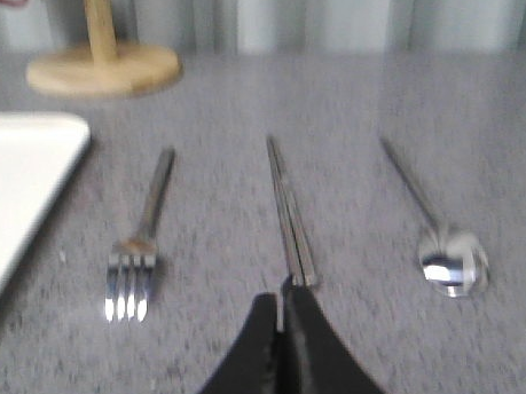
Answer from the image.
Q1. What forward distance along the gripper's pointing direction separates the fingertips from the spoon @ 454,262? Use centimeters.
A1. About 17.6 cm, forward only.

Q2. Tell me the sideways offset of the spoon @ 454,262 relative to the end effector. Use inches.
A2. My estimate is 3.7 in to the right.

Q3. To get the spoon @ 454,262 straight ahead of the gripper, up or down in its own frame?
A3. The gripper should go down.

